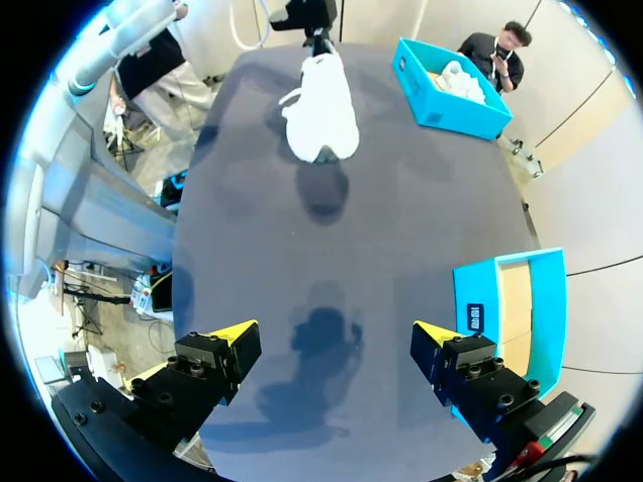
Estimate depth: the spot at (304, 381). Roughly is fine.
It's roughly 36cm from the lens.
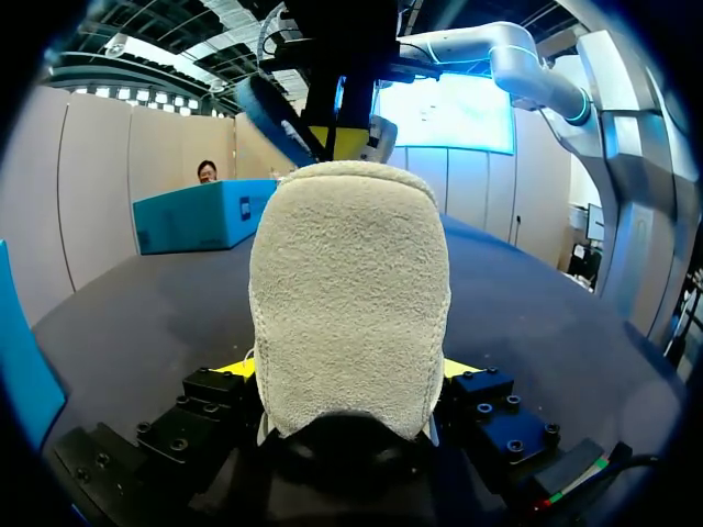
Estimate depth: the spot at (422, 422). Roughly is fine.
It's roughly 7cm from the lens.
